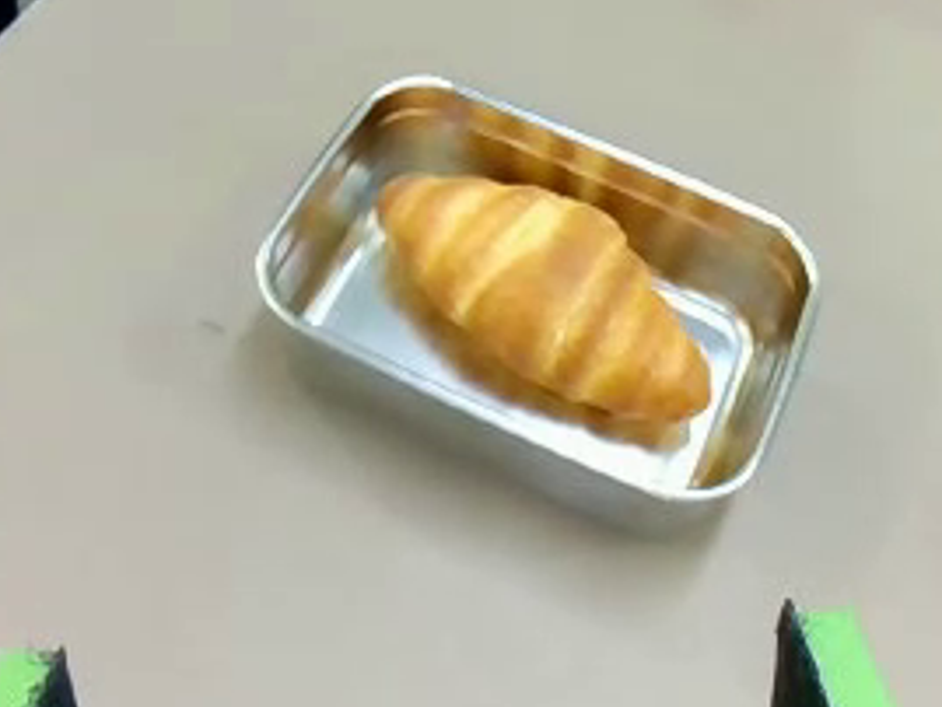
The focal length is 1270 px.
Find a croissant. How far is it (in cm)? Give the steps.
Position in the image: (544, 285)
Endpoints: (422, 176), (694, 414)
Size in pixels = sqrt((694 - 422)**2 + (414 - 176)**2) = 361 px
Actual size ~ 13.6 cm
Distance = focal length * actual size / size in pixels = 1270 * 13.6 / 361 = 47.8 cm
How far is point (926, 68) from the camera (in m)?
0.590
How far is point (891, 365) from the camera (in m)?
0.492
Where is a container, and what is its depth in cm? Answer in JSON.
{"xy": [737, 278], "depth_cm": 48.2}
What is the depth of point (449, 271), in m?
0.467
